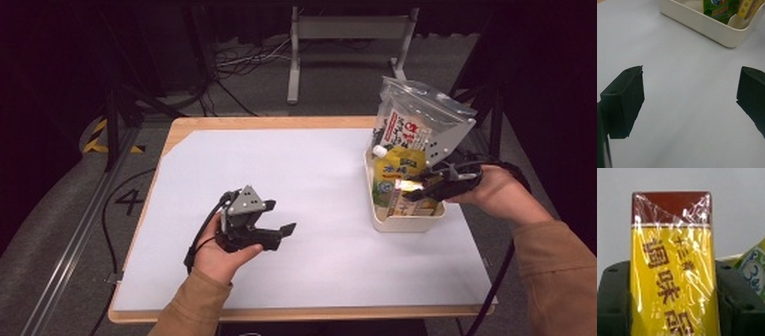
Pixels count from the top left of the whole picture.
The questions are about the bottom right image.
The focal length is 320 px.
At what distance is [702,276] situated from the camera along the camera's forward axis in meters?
0.093

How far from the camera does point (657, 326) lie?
0.283ft

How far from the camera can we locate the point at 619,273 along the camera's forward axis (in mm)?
100

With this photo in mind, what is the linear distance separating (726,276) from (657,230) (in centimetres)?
2.5

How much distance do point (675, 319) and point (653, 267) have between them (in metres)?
0.016

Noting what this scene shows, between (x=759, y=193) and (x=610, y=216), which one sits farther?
(x=759, y=193)

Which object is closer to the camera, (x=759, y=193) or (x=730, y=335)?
(x=730, y=335)

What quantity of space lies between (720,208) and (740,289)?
0.226m

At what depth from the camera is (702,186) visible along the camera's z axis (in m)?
0.312

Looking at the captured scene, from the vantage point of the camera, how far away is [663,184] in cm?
30.4

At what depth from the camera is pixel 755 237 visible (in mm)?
304

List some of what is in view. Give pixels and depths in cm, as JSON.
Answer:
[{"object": "yellow box", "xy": [675, 300], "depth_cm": 8.9}]

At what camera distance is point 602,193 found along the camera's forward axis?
0.290 metres

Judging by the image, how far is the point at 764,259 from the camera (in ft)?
0.596

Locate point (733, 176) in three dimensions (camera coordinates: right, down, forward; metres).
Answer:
(0.050, -0.074, 0.321)

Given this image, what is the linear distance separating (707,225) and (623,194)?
20.9cm

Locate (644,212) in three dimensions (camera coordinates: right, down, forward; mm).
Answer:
(-12, -12, 100)
